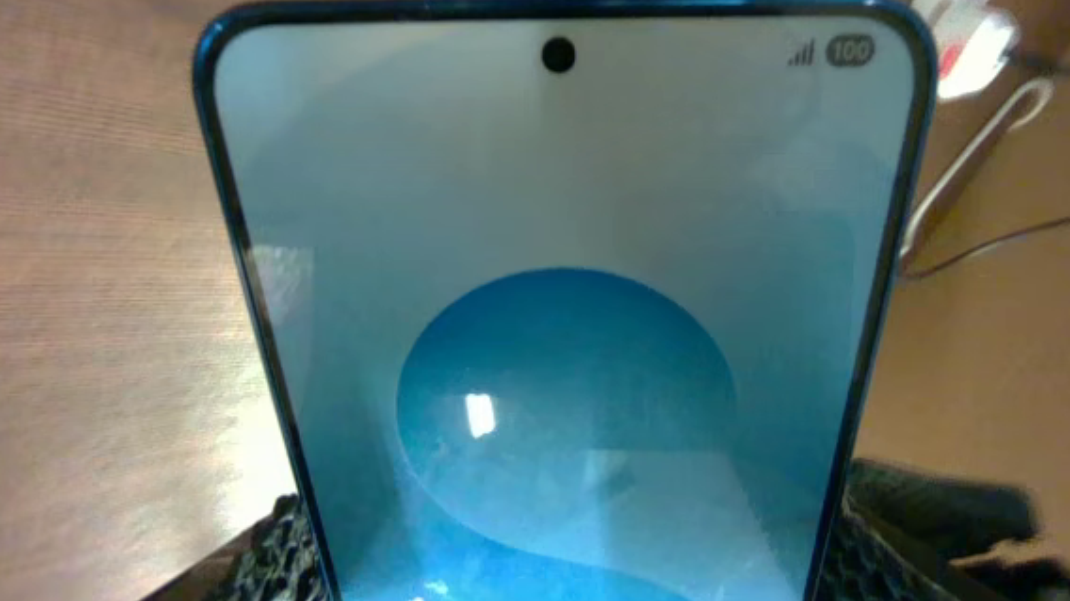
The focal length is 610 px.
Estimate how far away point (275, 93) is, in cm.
6.5
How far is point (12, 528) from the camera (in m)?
0.205
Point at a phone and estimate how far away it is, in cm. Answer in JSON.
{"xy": [564, 191], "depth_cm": 7.0}
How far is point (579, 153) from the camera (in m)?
0.068
